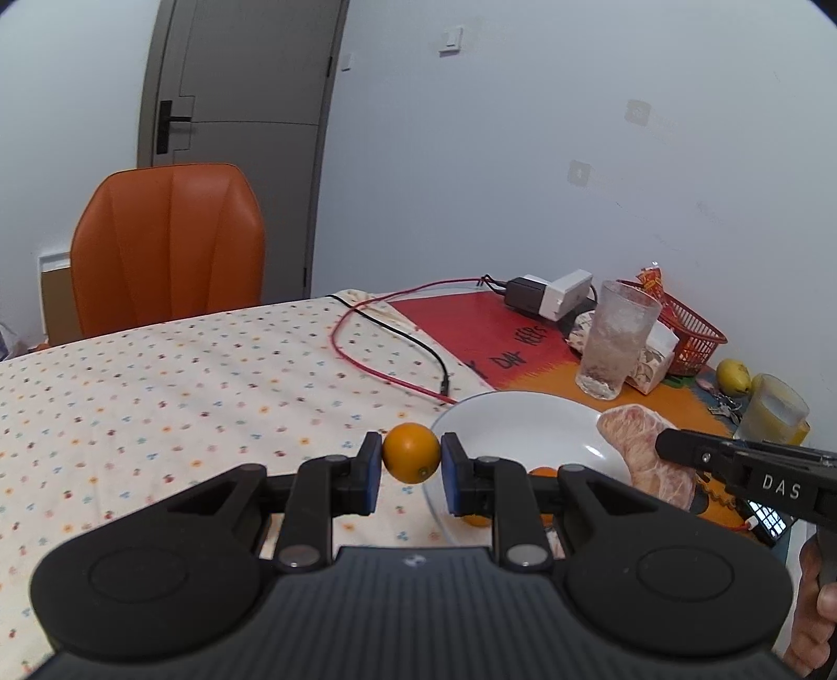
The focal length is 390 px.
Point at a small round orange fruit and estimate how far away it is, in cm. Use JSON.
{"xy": [411, 447], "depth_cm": 13.7}
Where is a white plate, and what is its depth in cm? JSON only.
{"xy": [530, 428], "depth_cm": 32.4}
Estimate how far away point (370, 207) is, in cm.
145.8
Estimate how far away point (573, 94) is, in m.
0.706
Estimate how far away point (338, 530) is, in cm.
23.1
